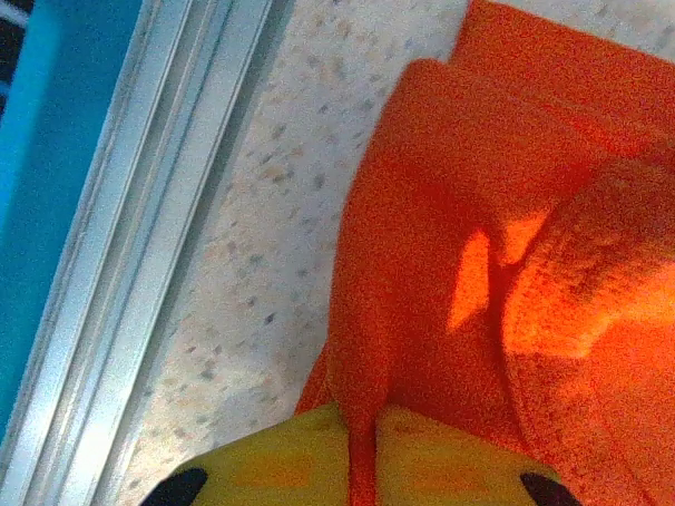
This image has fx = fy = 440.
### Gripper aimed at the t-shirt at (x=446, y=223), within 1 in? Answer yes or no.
no

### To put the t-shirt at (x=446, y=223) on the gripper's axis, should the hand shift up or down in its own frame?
up

